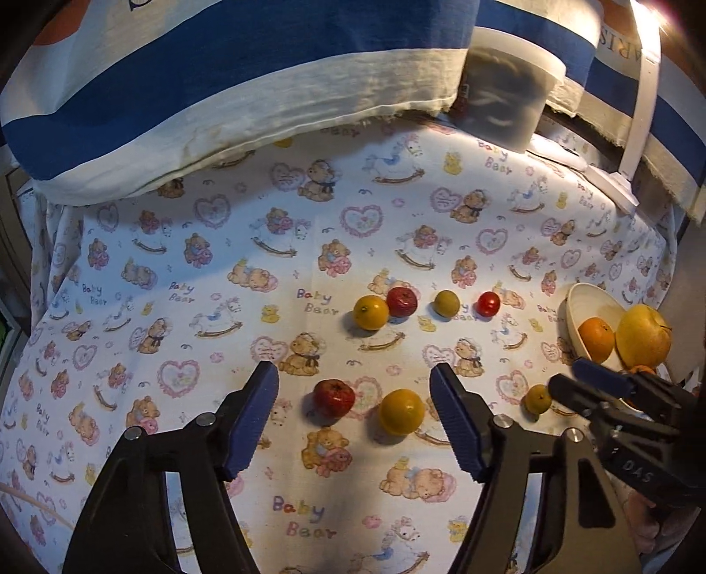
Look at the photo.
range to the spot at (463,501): 0.124 metres.
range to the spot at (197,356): 0.179 metres.
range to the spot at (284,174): 0.193 metres.
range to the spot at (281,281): 0.239 metres.
